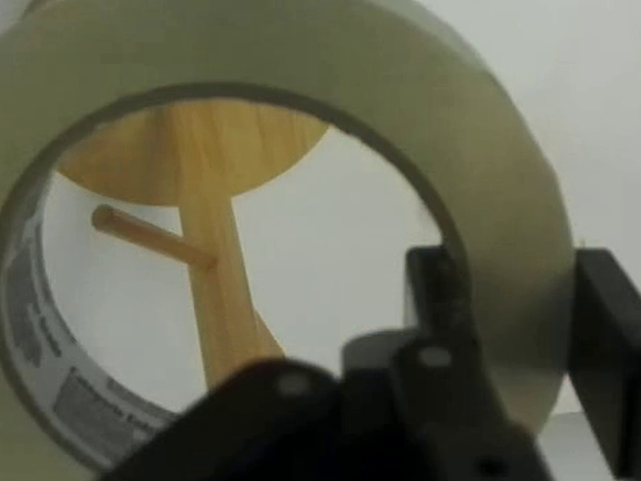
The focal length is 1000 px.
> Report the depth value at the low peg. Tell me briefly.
36.7 centimeters.
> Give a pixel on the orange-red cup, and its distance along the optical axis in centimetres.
I don't see an orange-red cup.
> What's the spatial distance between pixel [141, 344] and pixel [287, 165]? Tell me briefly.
About 18.3 centimeters, straight-line.
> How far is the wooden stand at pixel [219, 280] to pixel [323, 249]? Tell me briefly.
Best guess: 22.7 centimeters.
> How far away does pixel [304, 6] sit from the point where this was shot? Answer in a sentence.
I'd estimate 14.0 centimeters.
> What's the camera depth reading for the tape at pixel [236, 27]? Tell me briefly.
Depth: 14.1 centimeters.
